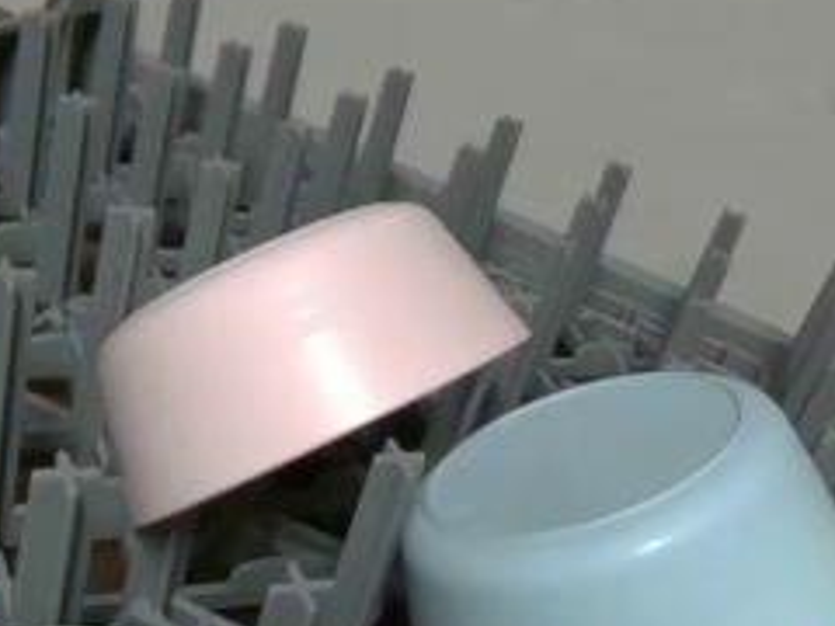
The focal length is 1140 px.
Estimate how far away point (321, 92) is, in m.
0.63
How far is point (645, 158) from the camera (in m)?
0.59
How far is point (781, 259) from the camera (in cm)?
59.6
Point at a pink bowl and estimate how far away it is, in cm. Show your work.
Location: (318, 349)
Edges: (114, 431), (471, 259)
Size in the image = sqrt((471 - 114)**2 + (431 - 259)**2) = 396 px
Actual size ~ 9.8 cm
Distance = focal length * actual size / size in the image = 1140 * 9.8 / 396 = 28.2 cm
